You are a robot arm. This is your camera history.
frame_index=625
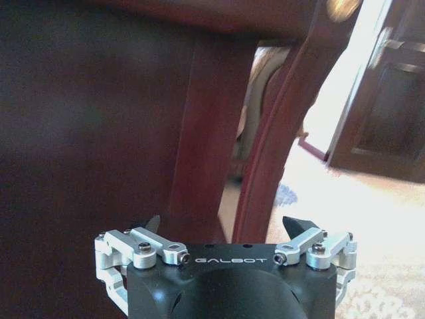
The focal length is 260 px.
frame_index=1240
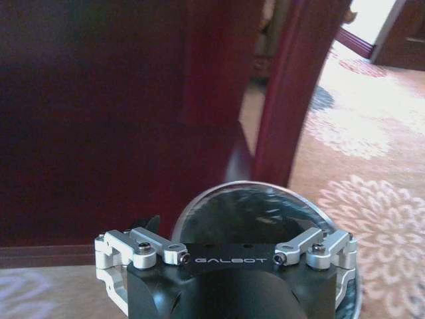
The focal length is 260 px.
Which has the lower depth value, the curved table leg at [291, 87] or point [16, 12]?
The curved table leg at [291, 87]
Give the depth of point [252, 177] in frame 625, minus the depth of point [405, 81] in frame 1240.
-104.1 centimeters
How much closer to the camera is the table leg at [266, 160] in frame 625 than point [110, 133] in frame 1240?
25.6 centimeters
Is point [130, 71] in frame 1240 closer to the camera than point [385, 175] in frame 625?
Yes
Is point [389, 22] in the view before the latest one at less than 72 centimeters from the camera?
No
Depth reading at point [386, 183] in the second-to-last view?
193.3 centimeters
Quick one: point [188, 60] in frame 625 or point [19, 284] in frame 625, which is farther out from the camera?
Point [188, 60] in frame 625
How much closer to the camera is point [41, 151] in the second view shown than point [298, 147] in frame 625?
175.2 centimeters
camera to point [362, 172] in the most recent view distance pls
85.0 centimeters
